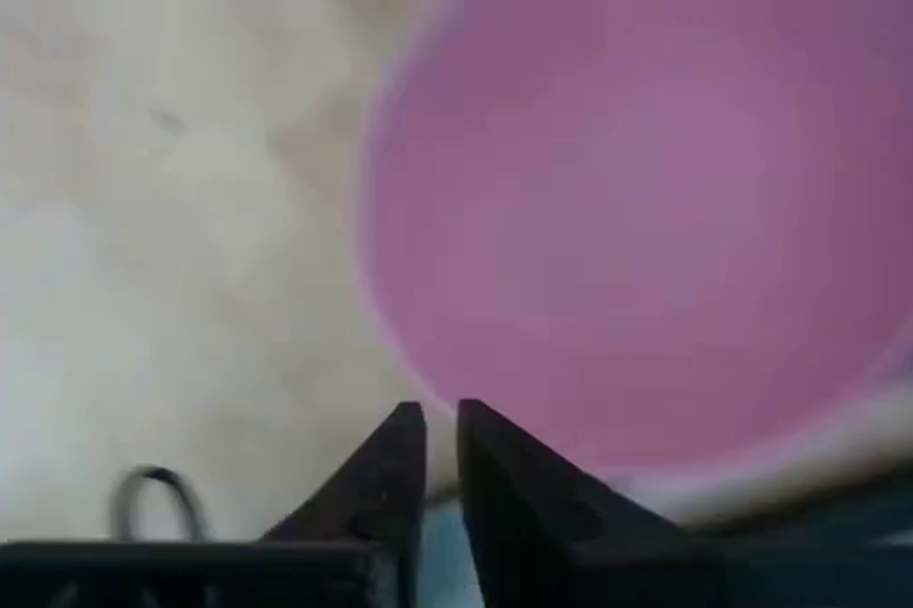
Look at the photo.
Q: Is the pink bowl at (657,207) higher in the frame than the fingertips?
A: yes
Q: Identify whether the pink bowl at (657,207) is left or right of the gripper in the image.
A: right
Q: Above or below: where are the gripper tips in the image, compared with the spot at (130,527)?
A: above
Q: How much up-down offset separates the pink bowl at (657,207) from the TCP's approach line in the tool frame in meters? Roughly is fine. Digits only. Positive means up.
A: +0.02
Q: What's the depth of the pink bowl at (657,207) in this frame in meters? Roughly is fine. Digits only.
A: 0.21
